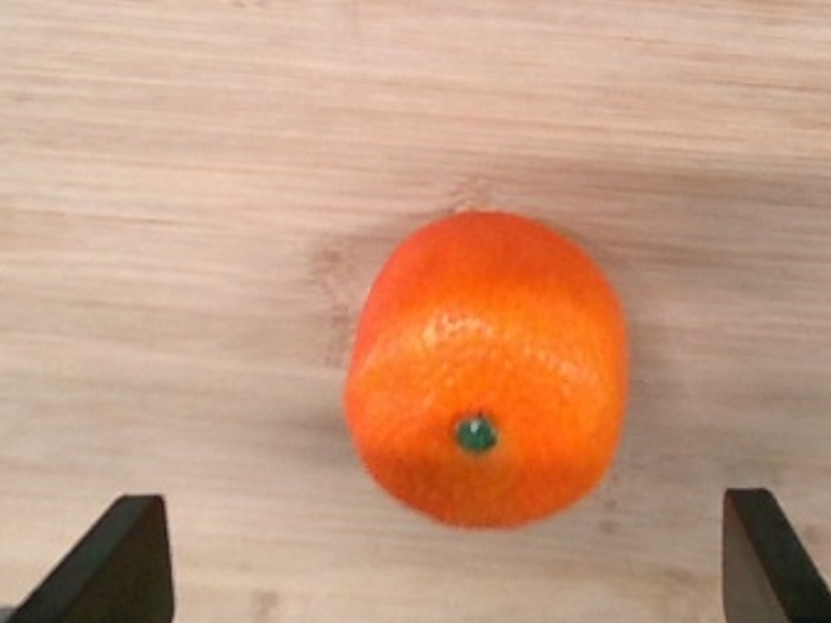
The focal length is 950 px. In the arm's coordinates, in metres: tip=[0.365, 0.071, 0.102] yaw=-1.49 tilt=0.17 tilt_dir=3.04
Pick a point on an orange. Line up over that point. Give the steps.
Orange: pixel (489, 361)
Spot straight below the gripper: (466, 443)
Error right in the picture ≈ 0.006 m
Error up in the picture ≈ 0.019 m
Picture right, in the arm's axes = (cos(yaw), sin(yaw)) = (cos(-1.49), sin(-1.49)) = (0.081, -0.997)
Picture up, in the arm's axes = (-sin(yaw), cos(yaw)) = (0.997, 0.081)
Move = error right · picture right + error up · picture up = 0.006 · (0.081, -0.997) + 0.019 · (0.997, 0.081) = (0.019, -0.004) m
Target = tip + move = (0.365, 0.071) + (0.019, -0.004) = (0.384, 0.067) m
Distance to move = √(0.019² + (-0.004)²) = 0.019 m
Already lined up (within 0.02 m)? 0.019 < 0.02, so yes
